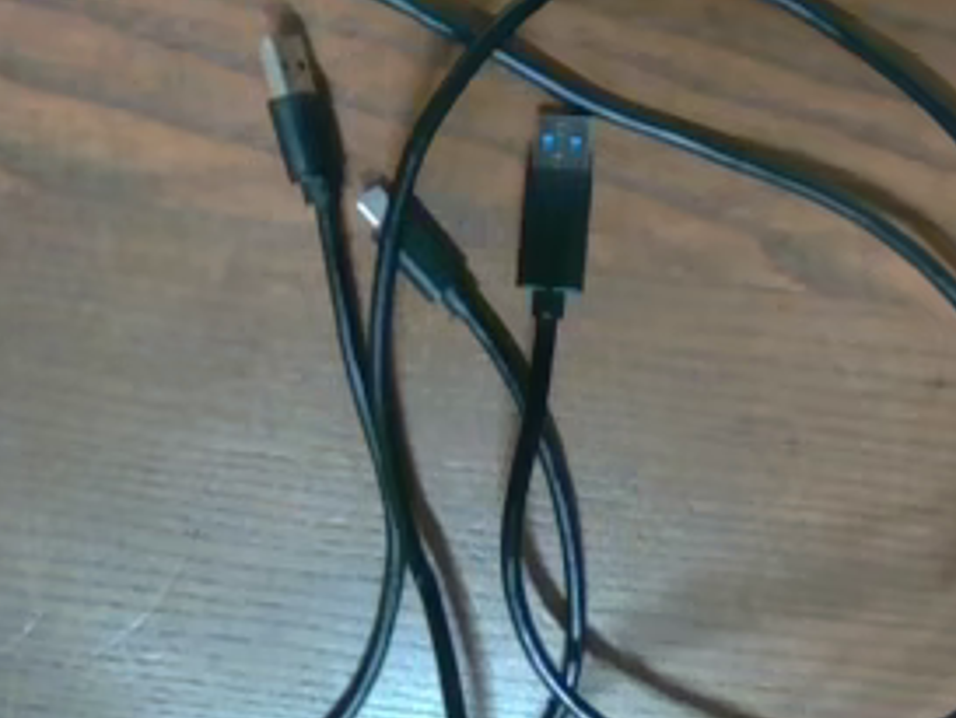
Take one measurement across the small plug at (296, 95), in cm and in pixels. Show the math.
Actual size: about 4.1 cm
Edges: (274, 16), (325, 198)
Size in the image = sqrt((325 - 274)^2 + (198 - 16)^2) = 189 px
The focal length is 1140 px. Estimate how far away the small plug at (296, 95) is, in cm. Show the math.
Distance from the camera = focal length * actual size / size in the image = 1140 * 4.1 / 189 = 24.7 cm
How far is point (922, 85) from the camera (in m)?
0.26
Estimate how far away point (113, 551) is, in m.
0.26
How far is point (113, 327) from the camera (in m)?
0.25
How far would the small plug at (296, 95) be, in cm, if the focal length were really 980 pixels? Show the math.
Distance from the camera = focal length * actual size / size in the image = 980 * 4.1 / 189 = 21.3 cm
